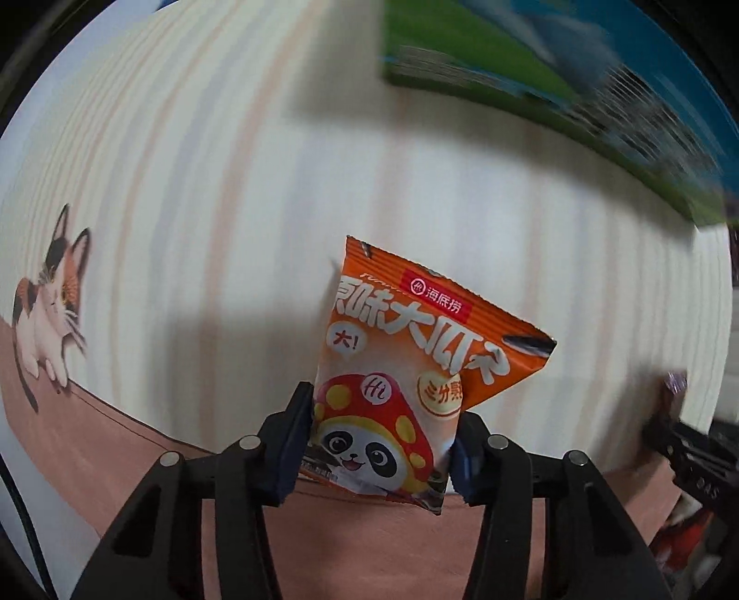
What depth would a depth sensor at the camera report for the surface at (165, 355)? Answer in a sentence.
The surface at (165, 355) has a depth from the camera of 10.2 centimetres.
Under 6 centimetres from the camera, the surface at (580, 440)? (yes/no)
no
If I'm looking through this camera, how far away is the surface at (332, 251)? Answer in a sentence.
Measured from the camera, the surface at (332, 251) is 10.1 centimetres away.
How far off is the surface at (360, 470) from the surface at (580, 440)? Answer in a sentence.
The estimated distance from the surface at (360, 470) to the surface at (580, 440) is 10.9 centimetres.
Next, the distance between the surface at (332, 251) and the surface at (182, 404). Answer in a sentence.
As the crow flies, the surface at (332, 251) to the surface at (182, 404) is 9.6 centimetres.
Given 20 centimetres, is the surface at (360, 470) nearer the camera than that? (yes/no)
yes
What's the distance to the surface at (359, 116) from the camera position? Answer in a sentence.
The surface at (359, 116) has a depth from the camera of 9.8 centimetres.
